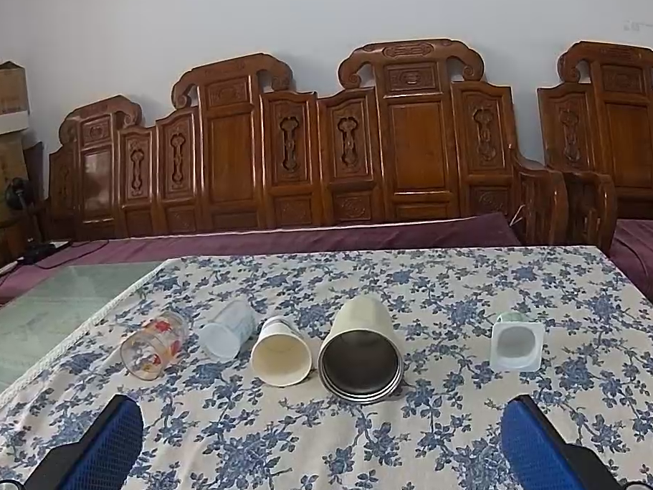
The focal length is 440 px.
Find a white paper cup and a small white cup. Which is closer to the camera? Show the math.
White paper cup: at (282, 352), depth ≈ 51.9 cm
Small white cup: at (230, 326), depth ≈ 58.9 cm
Compare the depths: 51.9 < 58.9
Closer to the camera: white paper cup
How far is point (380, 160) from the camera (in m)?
1.516
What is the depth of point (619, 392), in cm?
41.1
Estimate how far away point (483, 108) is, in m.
1.394
